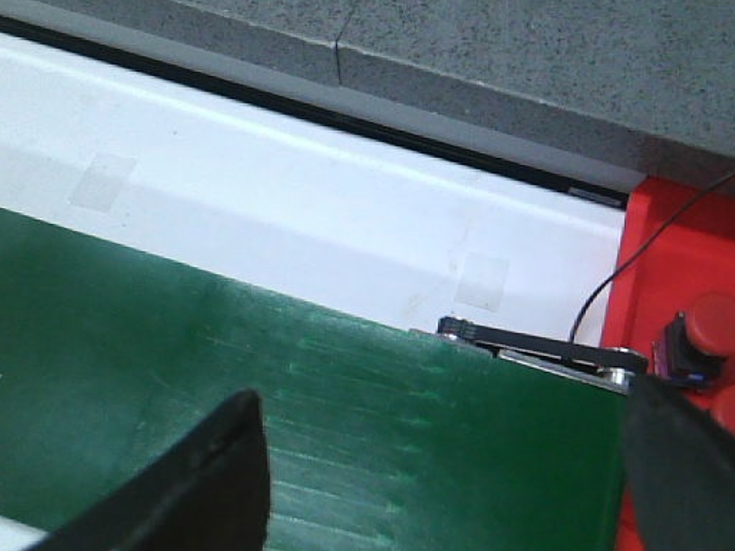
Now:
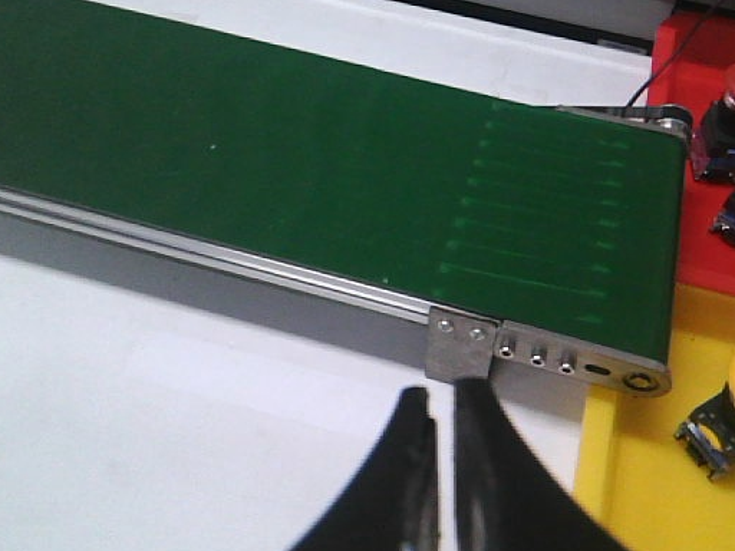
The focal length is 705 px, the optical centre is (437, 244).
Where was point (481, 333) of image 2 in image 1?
out of view
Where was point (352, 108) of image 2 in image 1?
[278, 360]
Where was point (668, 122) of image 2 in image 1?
[619, 374]
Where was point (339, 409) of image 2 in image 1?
out of view
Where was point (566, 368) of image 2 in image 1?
out of view
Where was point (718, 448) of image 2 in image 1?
out of view
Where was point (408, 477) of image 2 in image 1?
on the gripper
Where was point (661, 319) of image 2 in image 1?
out of view
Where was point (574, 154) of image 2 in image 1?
[514, 425]
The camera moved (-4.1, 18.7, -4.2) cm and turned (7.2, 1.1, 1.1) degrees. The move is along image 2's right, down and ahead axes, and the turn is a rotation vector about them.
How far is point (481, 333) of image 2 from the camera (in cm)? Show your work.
Same point in image 1: out of view, so can't triangulate
Estimated depth ≈ 32.8 cm
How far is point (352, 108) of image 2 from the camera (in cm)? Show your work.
Same point in image 1: (278, 360)
Lens distortion: small
With the camera's turn undone = (278, 360) rotated by (-7.2, -1.1, -1.1) degrees = (262, 457)
Disparity in y = 457 − 108 = 349 px
Pixels from centre = 457 − 244 = 213 px
Depth = (focal length × move down − pixels from centre × move ahead) ÷ disparity = (705 × 18.7 − 213 × (-4.2)) ÷ 349 = (13183.5 − (-894.6)) ÷ 349 = 14078.1 ÷ 349 = 40.3 cm
